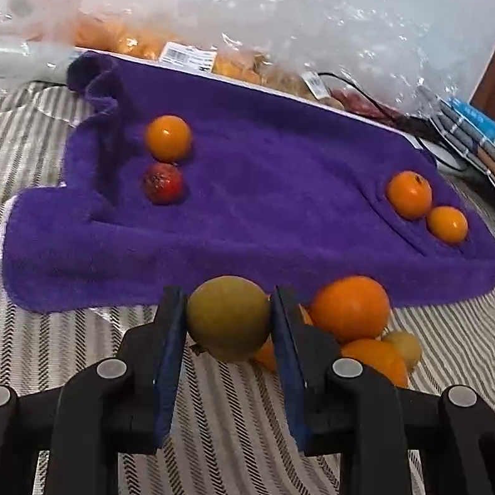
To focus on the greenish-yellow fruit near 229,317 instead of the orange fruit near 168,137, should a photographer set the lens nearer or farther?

nearer

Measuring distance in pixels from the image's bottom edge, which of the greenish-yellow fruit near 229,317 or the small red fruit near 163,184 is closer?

the greenish-yellow fruit

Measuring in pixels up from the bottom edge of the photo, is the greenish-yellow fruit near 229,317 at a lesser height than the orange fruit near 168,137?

yes

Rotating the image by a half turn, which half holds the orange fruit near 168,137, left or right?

right

